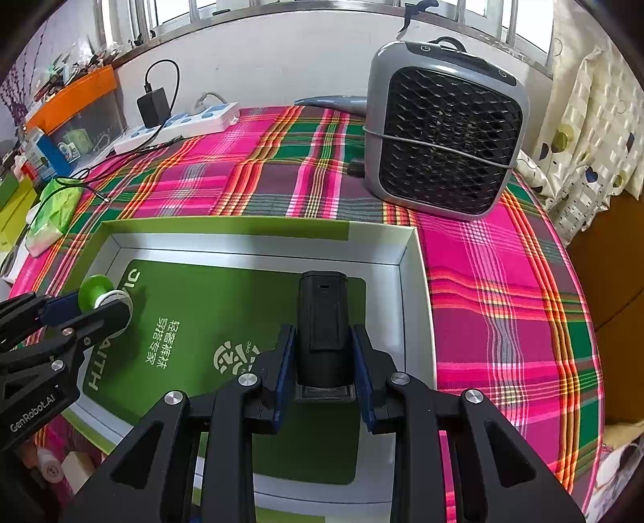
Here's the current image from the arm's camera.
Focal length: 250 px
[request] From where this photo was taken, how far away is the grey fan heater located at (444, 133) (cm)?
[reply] Roughly 12.5 cm from the viewpoint.
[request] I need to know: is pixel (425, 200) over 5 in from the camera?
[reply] yes
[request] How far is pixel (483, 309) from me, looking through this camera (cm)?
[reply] It's 13.5 cm away.
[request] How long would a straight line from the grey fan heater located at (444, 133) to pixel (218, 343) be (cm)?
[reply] 18.6 cm
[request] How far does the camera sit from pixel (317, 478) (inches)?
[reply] It's about 3.4 in away.
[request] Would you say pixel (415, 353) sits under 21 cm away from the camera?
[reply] yes
